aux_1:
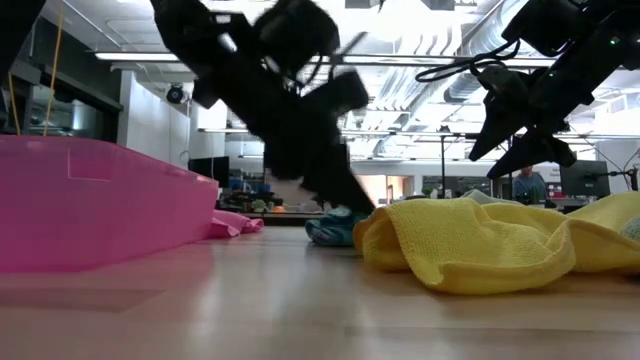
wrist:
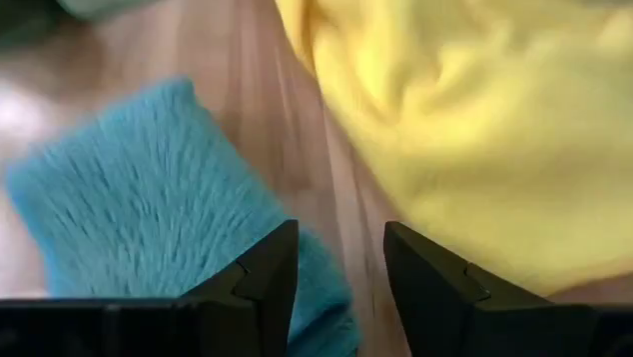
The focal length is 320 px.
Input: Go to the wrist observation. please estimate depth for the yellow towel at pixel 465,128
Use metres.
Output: Maybe 0.129 m.
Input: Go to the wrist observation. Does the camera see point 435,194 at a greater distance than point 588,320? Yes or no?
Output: yes
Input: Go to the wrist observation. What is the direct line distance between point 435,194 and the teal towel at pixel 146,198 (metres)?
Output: ~0.115 m
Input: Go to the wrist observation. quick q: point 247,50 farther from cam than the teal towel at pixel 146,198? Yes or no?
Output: yes
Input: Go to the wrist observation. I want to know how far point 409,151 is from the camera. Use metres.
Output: Around 0.129 m.
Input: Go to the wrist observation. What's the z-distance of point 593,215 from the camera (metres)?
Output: 0.121 m.
